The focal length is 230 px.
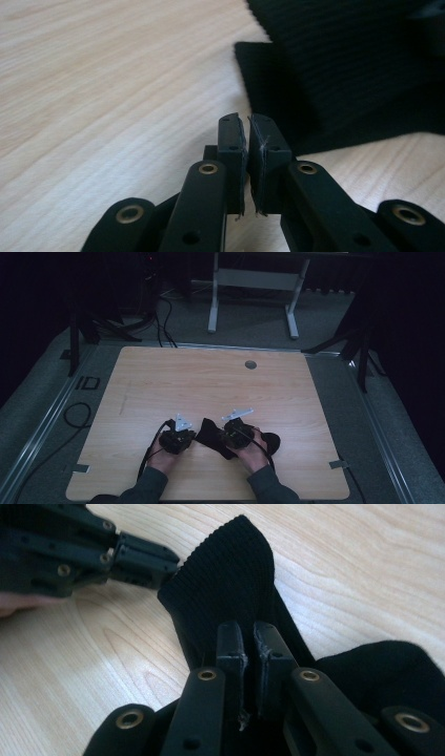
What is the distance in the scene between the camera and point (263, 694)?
78 mm

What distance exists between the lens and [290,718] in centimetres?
6.9

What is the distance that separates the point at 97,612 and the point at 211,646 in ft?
0.38

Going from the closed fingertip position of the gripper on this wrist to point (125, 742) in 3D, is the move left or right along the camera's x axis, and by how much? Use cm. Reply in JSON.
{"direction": "left", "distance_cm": 3.0}

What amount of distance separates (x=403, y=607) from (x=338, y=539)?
0.06 m

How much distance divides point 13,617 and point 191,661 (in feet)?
0.53

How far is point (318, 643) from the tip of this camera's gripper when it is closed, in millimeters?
59

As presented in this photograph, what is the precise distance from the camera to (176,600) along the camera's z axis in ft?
0.37

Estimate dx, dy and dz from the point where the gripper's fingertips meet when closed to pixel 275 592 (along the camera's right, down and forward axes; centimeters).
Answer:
(2.3, -3.1, 2.4)

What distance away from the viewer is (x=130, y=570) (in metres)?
0.14

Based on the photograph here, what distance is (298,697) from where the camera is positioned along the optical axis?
0.06m

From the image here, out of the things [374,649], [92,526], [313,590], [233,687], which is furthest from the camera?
[313,590]

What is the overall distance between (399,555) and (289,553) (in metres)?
0.07

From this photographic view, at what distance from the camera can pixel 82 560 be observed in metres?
0.12

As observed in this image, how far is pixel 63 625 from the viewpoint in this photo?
0.574ft

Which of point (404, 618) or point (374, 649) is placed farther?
point (404, 618)

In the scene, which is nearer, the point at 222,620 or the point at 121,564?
the point at 222,620

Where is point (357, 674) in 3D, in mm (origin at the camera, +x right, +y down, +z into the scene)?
(60, 19, 99)

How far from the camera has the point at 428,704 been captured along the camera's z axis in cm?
9.2

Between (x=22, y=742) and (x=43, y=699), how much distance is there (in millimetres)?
28

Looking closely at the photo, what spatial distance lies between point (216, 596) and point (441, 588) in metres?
0.14

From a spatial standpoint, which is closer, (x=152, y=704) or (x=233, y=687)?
(x=233, y=687)

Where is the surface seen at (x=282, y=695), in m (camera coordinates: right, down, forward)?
(0.020, 0.022, 0.076)

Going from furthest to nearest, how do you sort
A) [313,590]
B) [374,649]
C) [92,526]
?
[313,590]
[92,526]
[374,649]

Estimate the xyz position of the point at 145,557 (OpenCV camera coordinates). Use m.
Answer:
(-0.047, -0.046, 0.141)

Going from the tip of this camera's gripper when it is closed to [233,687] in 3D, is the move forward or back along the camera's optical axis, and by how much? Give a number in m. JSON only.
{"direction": "back", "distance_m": 0.036}

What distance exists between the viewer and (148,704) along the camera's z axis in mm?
144
